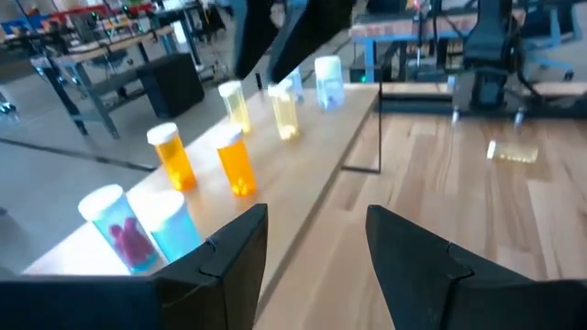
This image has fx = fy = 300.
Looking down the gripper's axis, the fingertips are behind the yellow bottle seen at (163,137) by 6.4 inches.
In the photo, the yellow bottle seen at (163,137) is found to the left of the gripper.
